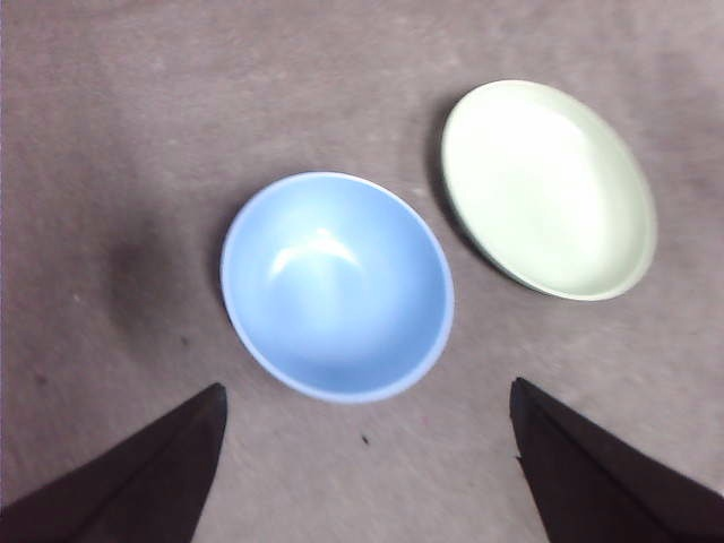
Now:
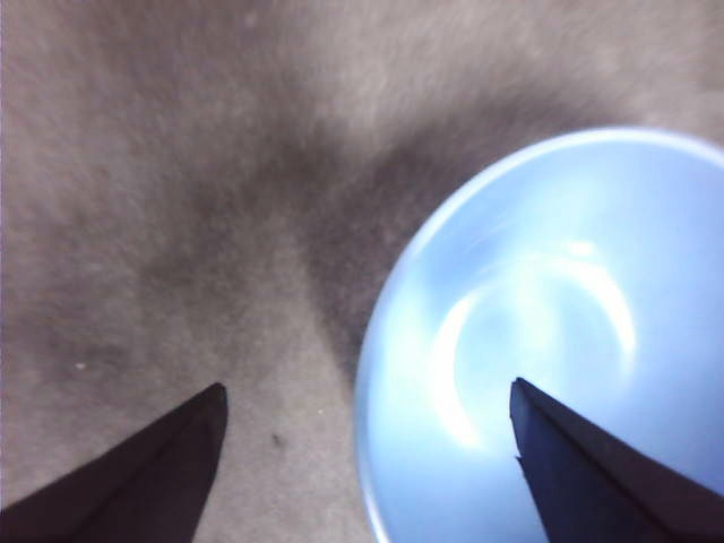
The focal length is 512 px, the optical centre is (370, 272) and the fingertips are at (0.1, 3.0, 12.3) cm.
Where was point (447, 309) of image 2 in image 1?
[266, 265]
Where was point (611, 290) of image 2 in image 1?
[349, 257]
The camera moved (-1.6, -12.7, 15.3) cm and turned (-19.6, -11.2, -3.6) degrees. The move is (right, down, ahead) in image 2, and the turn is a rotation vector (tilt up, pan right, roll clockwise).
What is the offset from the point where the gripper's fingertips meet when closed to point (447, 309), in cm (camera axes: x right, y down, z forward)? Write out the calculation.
Match in image 1: (266, 265)
Lens distortion: small
Corrected for the turn = (266, 265) rotated by (19.6, 11.2, 3.6) degrees = (371, 80)
Parallax in y = 80 - 309 = -229 px
Pixels from centre = 80 - 272 = -192 px
Depth = (focal length * move down - pixels from centre * move ahead) / parallax = (512 * (-12.7) - (-192) * 15.3) / (-229) = (-6502.4 - (-2937.6)) / (-229) = -3564.8 / (-229) = 15.6 cm
Right of the camera = (x - centre x) * depth / focal length = (447 - 370) * 15.6 / 512 = 2.3 cm
Down from the camera = (y - centre y) * depth / focal length = (309 - 272) * 15.6 / 512 = 1.1 cm
Offset = (right, down, depth) - fingertips = (2.3, 1.1, 15.6) - (0.1, 3.0, 12.3) = (2.2, -1.9, 3.3) cm
Would closing now pinch that exact spot? no
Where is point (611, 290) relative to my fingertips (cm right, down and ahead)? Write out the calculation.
Match in image 1: (349, 257)
Lens distortion: small
Corrected for the turn = (349, 257) rotated by (19.6, 11.2, 3.6) degrees = (460, 73)
Parallax in y = 73 - 290 = -217 px
Pixels from centre = 73 - 272 = -199 px
Depth = (focal length * move down - pixels from centre * move ahead) / parallax = (512 * (-12.7) - (-199) * 15.3) / (-217) = (-6502.4 - (-3044.7)) / (-217) = -3457.7 / (-217) = 15.9 cm
Right of the camera = (x - centre x) * depth / focal length = (611 - 370) * 15.9 / 512 = 7.5 cm
Down from the camera = (y - centre y) * depth / focal length = (290 - 272) * 15.9 / 512 = 0.6 cm
Offset = (right, down, depth) - fingertips = (7.5, 0.6, 15.9) - (0.1, 3.0, 12.3) = (7.4, -2.4, 3.6) cm
Would closing now pinch that exact spot? no
